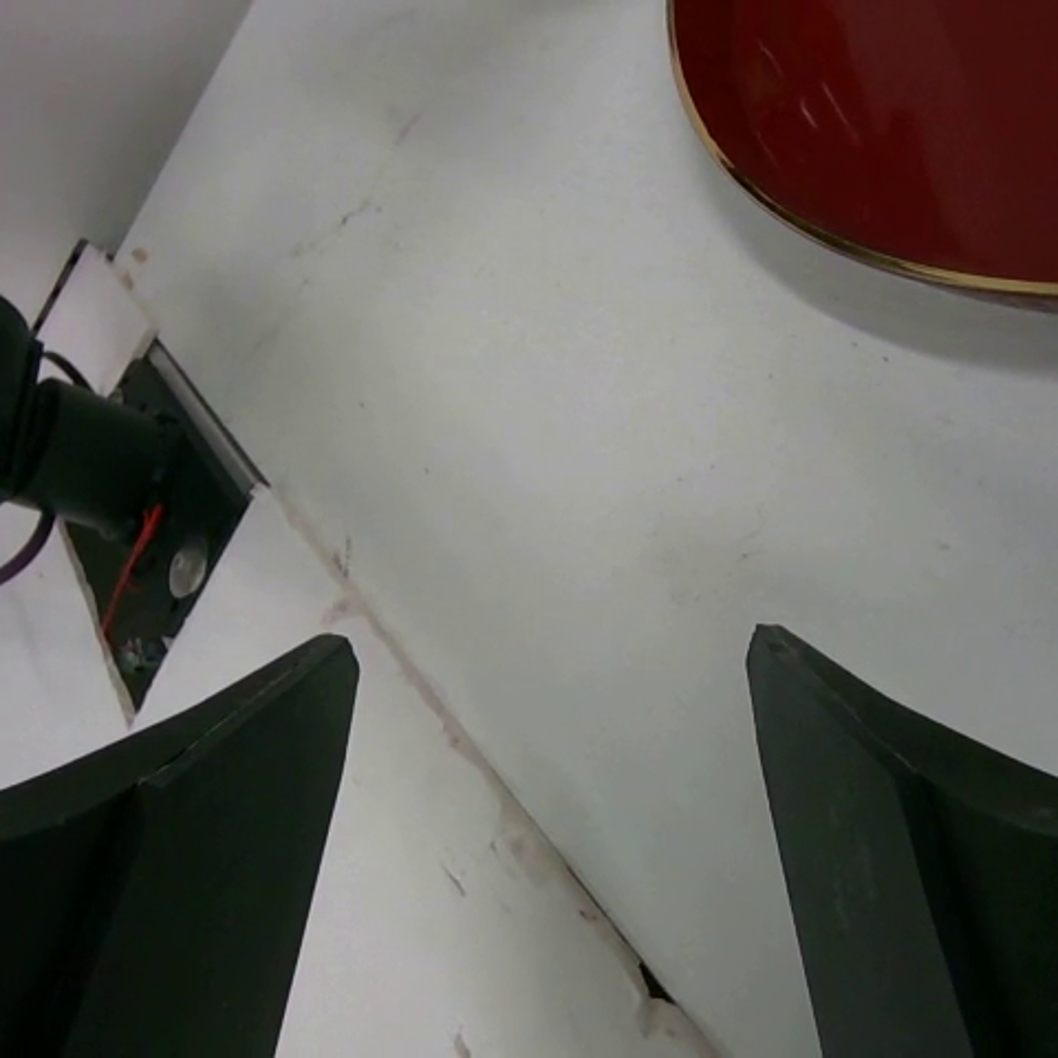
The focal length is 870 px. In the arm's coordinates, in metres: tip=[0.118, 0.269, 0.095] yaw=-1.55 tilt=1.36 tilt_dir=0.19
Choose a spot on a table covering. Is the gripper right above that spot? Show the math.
Table covering: pixel (422, 684)
Going straight down, the gripper lands at: (767, 723)
Offset right in the picture ≈ -0.120 m
Offset up in the picture ≈ 0.031 m
Picture right, in the arm's axes = (cos(yaw), sin(yaw)) = (cos(-1.55), sin(-1.55)) = (0.021, -1.000)
Picture up, in the arm's axes = (-sin(yaw), cos(yaw)) = (1.000, 0.021)
Move = offset right * picture right + offset up * picture up = -0.120 * (0.021, -1.000) + 0.031 * (1.000, 0.021) = (0.028, 0.121) m
Target = tip + move = (0.118, 0.269) + (0.028, 0.121) = (0.146, 0.390) m
Length of the move = sqrt(0.028^2 + 0.121^2) = 0.124 m
Lined up (within 0.02 m)? 0.124 >= 0.02, so no
